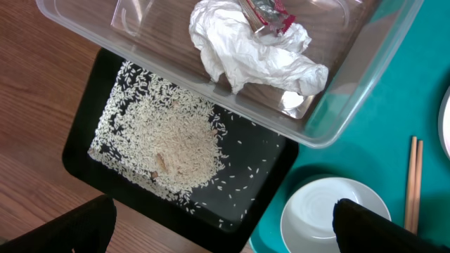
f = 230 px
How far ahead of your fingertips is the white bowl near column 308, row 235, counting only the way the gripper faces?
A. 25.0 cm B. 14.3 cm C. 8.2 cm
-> B.
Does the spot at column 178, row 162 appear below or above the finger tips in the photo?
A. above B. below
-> A.
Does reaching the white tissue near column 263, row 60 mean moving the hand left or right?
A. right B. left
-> A.
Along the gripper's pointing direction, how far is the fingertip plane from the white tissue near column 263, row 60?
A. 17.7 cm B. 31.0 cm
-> A.
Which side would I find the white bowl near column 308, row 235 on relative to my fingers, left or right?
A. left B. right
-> B.
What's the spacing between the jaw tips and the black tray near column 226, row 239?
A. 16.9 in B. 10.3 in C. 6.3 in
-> B.
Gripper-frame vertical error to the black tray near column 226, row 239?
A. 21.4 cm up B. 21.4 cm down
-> B.
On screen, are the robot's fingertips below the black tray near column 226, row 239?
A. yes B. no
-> B.
